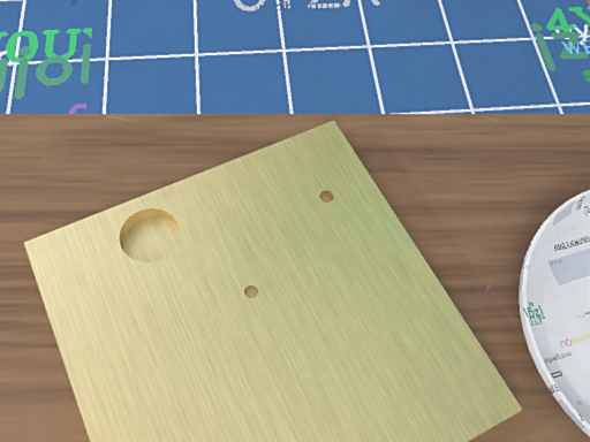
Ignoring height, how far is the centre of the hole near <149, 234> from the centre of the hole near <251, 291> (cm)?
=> 5.9cm
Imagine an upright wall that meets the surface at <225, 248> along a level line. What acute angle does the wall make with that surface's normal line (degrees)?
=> 0 degrees
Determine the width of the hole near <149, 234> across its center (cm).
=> 3.0cm
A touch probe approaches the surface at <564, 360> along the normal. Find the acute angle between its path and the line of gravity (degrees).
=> 1 degree
